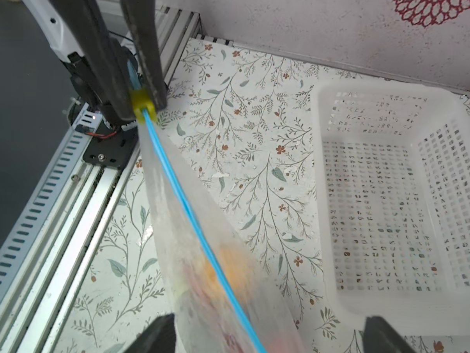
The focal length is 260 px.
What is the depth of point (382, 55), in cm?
63.7
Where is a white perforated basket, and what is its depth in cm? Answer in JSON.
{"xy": [417, 236], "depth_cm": 44.7}
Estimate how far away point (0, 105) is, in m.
0.48
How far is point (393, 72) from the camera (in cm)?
67.0
